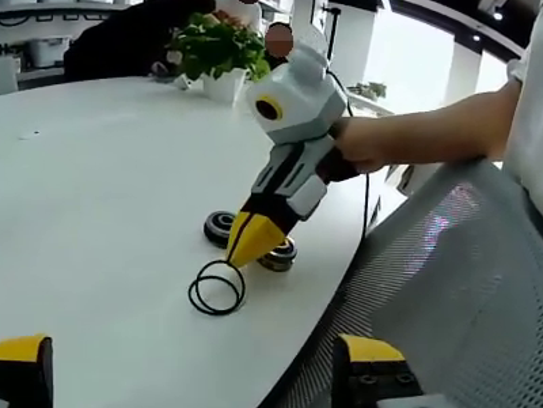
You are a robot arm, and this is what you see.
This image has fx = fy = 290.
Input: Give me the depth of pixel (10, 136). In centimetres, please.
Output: about 38.2 centimetres
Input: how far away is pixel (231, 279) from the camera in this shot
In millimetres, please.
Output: about 255 millimetres
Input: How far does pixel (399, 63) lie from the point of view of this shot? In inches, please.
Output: about 184.5 inches
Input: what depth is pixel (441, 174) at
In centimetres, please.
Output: about 32.8 centimetres
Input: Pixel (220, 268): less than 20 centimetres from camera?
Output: no
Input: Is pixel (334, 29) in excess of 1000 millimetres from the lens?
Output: yes
